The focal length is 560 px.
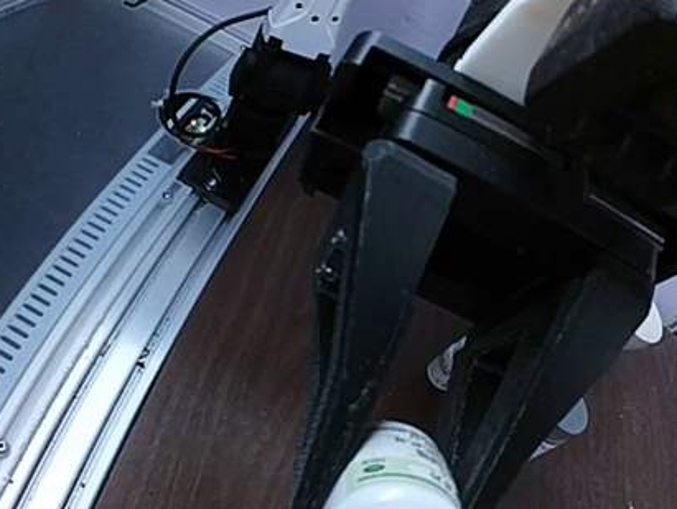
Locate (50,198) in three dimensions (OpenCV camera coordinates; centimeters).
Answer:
(-25.6, -5.3, 45.2)

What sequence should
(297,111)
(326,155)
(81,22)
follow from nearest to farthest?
1. (326,155)
2. (297,111)
3. (81,22)

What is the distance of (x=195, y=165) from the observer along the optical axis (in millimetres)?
544

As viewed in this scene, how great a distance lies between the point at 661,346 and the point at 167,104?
782 mm

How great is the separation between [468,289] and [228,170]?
1.464 ft

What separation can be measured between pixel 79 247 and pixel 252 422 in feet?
0.671

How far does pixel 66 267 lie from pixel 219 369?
0.152 m

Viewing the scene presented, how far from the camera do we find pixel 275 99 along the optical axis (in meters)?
0.506

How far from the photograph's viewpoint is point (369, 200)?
0.107 meters

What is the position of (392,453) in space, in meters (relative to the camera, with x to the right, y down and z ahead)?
(0.010, 0.039, 0.105)

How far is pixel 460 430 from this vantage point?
13.7cm

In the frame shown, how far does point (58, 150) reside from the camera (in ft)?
1.594

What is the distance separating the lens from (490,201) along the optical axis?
114mm

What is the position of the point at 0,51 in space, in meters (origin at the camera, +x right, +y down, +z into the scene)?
(-0.379, -0.232, 0.524)

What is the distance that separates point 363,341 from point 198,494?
32.0 centimetres

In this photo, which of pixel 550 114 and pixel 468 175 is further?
pixel 468 175

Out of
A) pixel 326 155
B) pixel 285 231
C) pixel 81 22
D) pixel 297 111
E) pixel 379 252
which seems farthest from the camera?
pixel 81 22

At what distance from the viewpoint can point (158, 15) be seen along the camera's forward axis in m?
0.683

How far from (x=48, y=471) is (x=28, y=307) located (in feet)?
0.425

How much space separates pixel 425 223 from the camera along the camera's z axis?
0.107 metres

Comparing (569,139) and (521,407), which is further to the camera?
(521,407)

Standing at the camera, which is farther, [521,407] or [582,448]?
[582,448]

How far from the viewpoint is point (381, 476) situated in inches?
3.77
